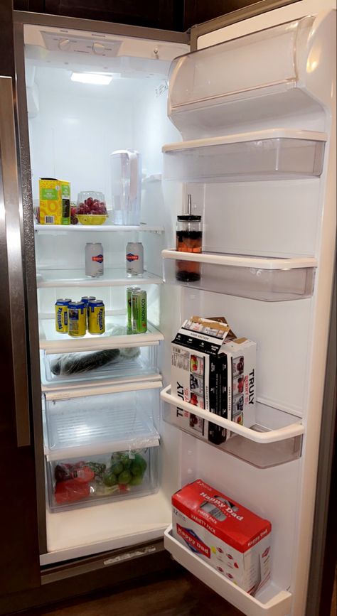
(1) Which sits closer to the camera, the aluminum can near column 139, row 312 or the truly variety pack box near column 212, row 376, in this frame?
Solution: truly variety pack box
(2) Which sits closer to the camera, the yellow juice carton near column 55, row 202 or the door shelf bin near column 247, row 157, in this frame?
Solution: door shelf bin
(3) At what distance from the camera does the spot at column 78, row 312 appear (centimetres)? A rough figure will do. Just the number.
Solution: 199
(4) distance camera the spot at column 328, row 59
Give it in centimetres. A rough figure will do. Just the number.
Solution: 139
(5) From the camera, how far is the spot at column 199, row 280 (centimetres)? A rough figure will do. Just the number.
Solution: 167
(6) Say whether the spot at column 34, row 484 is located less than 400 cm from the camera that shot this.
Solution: Yep.
